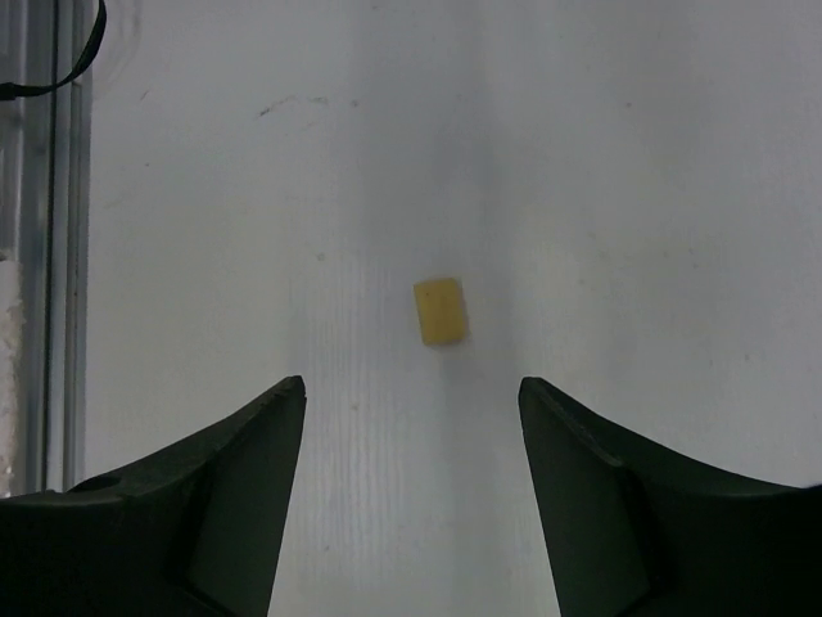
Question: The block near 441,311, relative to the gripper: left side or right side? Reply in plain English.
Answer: For the block near 441,311, it's right.

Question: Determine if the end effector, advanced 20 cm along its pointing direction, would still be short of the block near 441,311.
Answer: no

